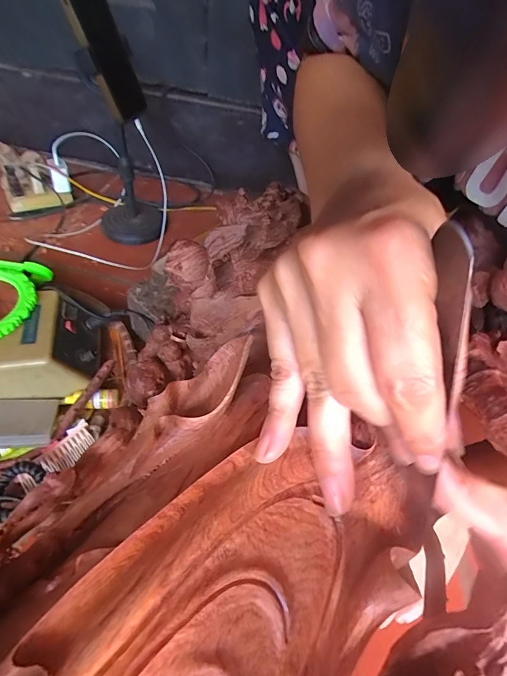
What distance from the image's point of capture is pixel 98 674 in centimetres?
8.9

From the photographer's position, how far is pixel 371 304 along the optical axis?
0.386 feet

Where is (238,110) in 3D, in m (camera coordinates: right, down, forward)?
(-0.026, -0.402, 0.661)

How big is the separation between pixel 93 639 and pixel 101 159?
836 millimetres

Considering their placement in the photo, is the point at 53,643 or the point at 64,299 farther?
the point at 64,299

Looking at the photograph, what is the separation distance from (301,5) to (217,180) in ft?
1.385

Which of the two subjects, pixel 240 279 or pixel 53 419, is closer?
pixel 240 279

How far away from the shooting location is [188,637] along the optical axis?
10.0 centimetres

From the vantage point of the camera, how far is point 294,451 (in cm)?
15.0

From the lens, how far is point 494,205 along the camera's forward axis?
24.4cm

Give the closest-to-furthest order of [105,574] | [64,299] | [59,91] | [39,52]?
[105,574] < [64,299] < [39,52] < [59,91]

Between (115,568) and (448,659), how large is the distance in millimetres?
93

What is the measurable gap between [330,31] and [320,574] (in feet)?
1.025

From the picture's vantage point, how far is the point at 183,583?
0.109 metres

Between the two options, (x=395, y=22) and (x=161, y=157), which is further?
(x=161, y=157)

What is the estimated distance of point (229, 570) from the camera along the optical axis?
0.116 m

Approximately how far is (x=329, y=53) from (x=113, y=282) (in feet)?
1.392

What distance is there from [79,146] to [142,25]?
0.817ft

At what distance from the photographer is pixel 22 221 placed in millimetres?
630

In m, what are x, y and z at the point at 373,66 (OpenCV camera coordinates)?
(0.077, -0.174, 0.240)

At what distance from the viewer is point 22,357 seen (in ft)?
1.229

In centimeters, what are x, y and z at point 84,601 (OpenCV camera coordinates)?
(-4.7, 7.4, 10.5)

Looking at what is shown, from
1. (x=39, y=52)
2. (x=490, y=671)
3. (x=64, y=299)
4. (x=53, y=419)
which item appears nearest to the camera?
(x=490, y=671)
